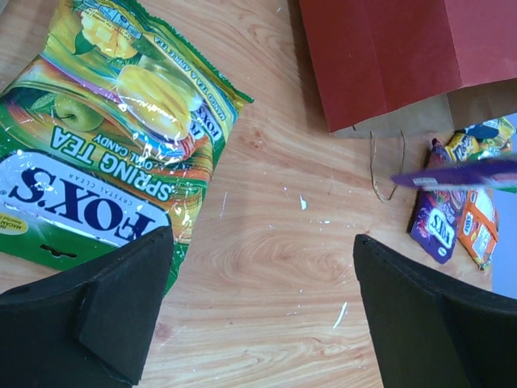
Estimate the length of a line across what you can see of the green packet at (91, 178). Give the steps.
Real size ≈ 16.6 cm
Endpoints: (53, 268), (159, 20)
Size in the image = √((159 − 53)² + (268 − 20)²) = 270 px
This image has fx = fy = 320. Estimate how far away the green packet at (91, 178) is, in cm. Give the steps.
Distance = focal length × real size ÷ size in the image = 320 × 16.6 ÷ 270 = 19.7 cm
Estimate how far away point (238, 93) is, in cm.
24.3
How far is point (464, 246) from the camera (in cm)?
59.6
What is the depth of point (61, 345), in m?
0.07
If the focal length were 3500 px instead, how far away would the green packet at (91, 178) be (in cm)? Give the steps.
Distance = focal length × real size ÷ size in the image = 3500 × 16.6 ÷ 270 = 215.2 cm
